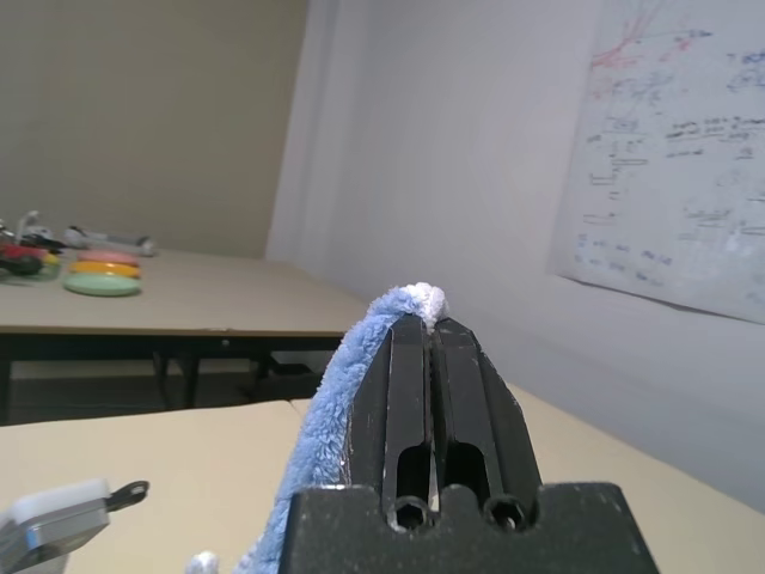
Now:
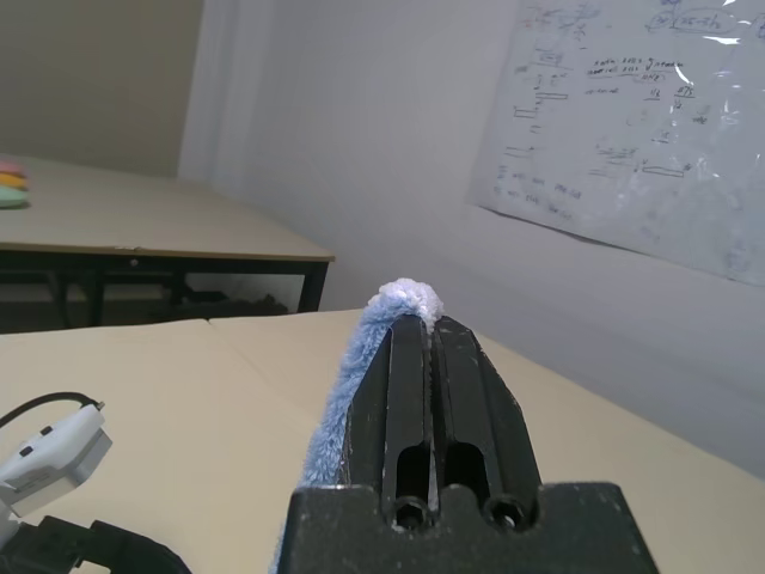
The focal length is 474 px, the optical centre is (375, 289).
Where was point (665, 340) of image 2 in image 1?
out of view
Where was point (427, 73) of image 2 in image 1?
[498, 149]
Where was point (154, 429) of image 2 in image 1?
[235, 515]
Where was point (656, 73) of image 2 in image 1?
[745, 131]
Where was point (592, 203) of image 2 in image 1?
[685, 269]
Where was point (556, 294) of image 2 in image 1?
[653, 368]
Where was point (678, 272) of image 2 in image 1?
out of view
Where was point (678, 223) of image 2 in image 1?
out of view
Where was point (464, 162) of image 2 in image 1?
[541, 232]
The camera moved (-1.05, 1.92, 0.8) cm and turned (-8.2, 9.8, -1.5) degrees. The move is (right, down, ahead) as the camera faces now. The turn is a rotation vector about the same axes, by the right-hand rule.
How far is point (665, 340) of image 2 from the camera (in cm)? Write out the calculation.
In image 1: out of view, so can't triangulate
Estimated depth ~ 101.0 cm
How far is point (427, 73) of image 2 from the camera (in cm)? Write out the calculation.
In image 1: (498, 149)
Lens distortion: small
With the camera's turn undone = (498, 149) rotated by (8.2, -9.8, 1.5) degrees = (423, 79)
Shift in y = 79 - 73 = 6 px, too small to triangulate
Estimated depth ~ 137.8 cm
